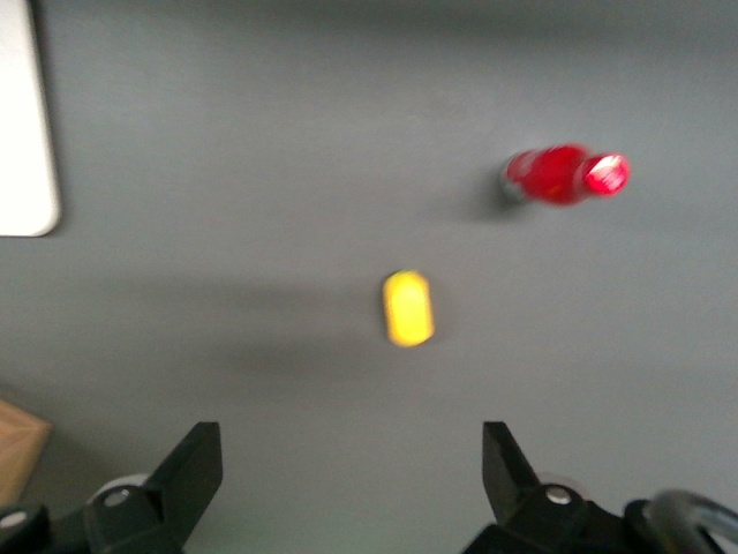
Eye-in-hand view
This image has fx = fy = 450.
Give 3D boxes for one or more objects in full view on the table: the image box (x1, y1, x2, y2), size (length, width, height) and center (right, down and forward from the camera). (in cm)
1. red bottle: [502, 144, 630, 205]; [4.3, 4.3, 18.2]; [15.2, -8.8, 37.9] cm

